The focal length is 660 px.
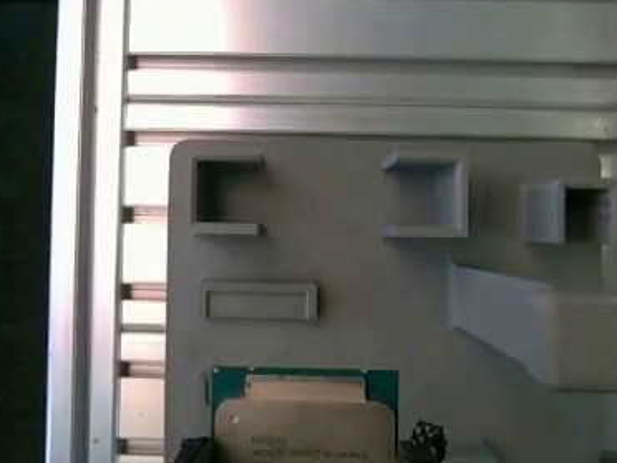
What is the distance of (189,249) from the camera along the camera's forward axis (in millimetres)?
331

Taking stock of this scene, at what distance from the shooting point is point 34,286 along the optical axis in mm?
1154

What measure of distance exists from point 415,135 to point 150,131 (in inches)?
5.43

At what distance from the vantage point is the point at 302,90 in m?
0.340

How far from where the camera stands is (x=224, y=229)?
29.3 cm

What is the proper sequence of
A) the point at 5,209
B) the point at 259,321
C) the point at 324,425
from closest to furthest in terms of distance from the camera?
the point at 324,425, the point at 259,321, the point at 5,209

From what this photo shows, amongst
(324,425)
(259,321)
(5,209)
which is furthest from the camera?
(5,209)

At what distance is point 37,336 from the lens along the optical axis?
115.2cm

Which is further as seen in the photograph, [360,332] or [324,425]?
[360,332]

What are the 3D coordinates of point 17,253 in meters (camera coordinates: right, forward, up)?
(-0.525, 1.154, -0.039)

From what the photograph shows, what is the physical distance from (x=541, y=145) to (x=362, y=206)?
96 millimetres

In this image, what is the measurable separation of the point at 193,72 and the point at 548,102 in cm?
18.4

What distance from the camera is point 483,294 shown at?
28.6cm

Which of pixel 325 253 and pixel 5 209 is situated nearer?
pixel 325 253

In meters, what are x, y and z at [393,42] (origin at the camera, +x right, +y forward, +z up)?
(0.044, 0.340, 0.098)

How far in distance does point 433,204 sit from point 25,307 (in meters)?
1.009

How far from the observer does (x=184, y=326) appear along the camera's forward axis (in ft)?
1.084

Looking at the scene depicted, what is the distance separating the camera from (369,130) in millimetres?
340

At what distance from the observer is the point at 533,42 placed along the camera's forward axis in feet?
1.124

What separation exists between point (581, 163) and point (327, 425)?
0.787 ft

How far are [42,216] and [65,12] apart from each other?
0.897m

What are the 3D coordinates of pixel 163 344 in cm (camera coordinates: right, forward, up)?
(-7.5, 33.7, -5.8)
